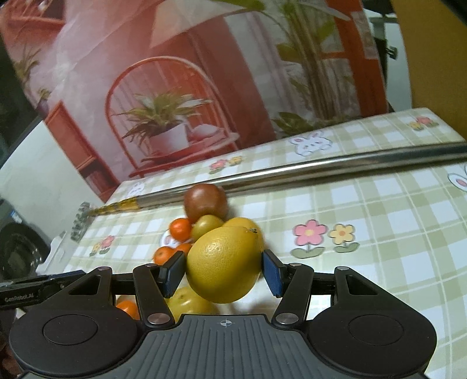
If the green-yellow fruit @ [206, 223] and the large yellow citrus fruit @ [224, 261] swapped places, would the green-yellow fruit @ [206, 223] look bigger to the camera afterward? yes
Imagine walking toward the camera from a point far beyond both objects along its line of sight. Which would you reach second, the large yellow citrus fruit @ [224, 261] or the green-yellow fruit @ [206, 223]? the large yellow citrus fruit
